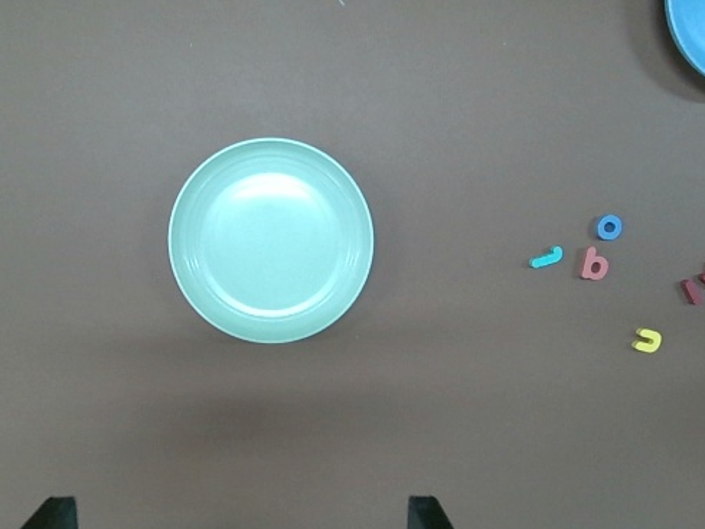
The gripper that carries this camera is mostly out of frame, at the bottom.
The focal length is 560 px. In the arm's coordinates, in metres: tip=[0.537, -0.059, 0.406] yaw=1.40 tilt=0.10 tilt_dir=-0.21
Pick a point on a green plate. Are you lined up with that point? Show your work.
Green plate: at (271, 239)
Where the gripper would land: (270, 283)
Error right in the picture ≈ 0.002 m
Error up in the picture ≈ 0.044 m
Picture right, in the arm's axes = (cos(yaw), sin(yaw)) = (cos(1.40), sin(1.40)) = (0.170, 0.985)
Picture up, in the arm's axes = (-sin(yaw), cos(yaw)) = (-0.985, 0.170)
Move = error right × picture right + error up × picture up = 0.002 × (0.170, 0.985) + 0.044 × (-0.985, 0.170) = (-0.043, 0.009) m
Goal = tip + move = (0.537, -0.059) + (-0.043, 0.009) = (0.494, -0.050) m
Distance to move = √((-0.043)² + 0.009²) = 0.044 m
Lined up (within 0.02 m)? 0.044 ≥ 0.02, so no
